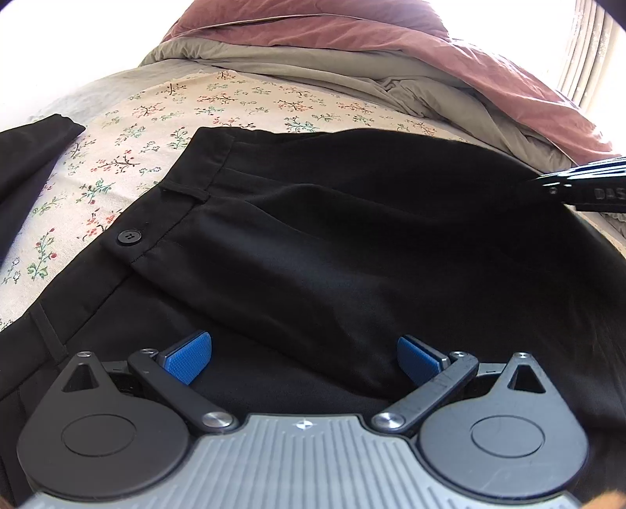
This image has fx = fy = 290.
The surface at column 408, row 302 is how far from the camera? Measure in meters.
0.164
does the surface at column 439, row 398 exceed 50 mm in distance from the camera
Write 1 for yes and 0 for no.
1
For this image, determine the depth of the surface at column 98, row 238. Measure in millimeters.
176
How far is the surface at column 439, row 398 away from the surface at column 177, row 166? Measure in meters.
0.244
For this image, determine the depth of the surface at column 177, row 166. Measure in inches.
8.7
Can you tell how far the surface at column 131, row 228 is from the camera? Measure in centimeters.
17.7
